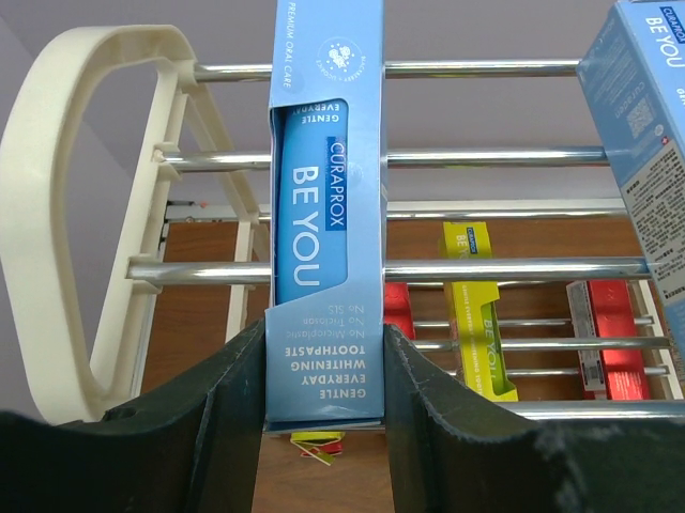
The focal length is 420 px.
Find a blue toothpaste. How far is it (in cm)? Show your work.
Location: (313, 187)
Opposite edges: (310, 293), (312, 104)
Apparent size = √((312 − 310)² + (293 − 104)²) = 189 px
Physical size ≈ 6.5 cm
Depth = focal length × physical size ÷ apparent size = 420 × 6.5 ÷ 189 = 14.4 cm
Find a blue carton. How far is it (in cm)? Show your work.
Location: (329, 154)
Opposite edges: (272, 215), (386, 216)
Apparent size = √((386 − 272)² + (216 − 215)²) = 114 px
Physical size ≈ 3.8 cm
Depth = focal length × physical size ÷ apparent size = 420 × 3.8 ÷ 114 = 14.0 cm
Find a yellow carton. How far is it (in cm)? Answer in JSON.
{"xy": [482, 371], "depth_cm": 27.6}
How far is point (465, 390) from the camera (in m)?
0.084
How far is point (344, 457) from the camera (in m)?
0.464
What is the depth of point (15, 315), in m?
0.117
